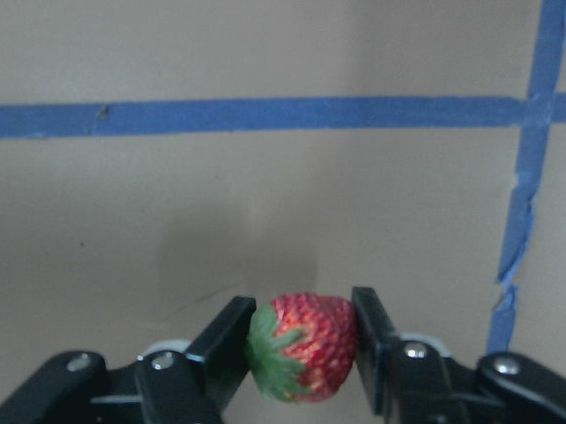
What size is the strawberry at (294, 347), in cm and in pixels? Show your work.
Physical size ≈ 3.1 cm
Endpoints: (245, 347), (355, 347)
Size in the image = 355 − 245 = 110 px
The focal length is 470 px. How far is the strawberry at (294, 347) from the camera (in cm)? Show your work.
Depth = focal length × physical size / size in the image = 470 × 3.1 / 110 = 13.2 cm
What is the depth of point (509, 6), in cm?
14.1
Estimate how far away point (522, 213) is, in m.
0.162
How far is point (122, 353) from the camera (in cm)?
16.5
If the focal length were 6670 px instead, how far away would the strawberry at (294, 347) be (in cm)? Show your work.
Depth = focal length × physical size / size in the image = 6670 × 3.1 / 110 = 188.0 cm
